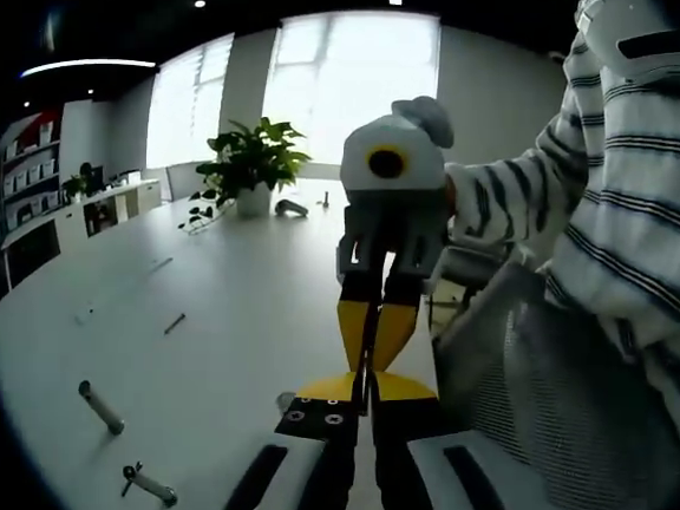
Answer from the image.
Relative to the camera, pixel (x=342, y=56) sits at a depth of 1.95 m.
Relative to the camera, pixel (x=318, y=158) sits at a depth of 2.41 m.
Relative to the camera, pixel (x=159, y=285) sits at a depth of 0.40 m.
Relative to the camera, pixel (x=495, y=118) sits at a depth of 1.79 m.
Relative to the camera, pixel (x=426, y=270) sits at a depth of 0.15 m.
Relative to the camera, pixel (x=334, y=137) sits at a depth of 2.30 m.
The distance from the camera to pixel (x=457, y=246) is 1.54 m.
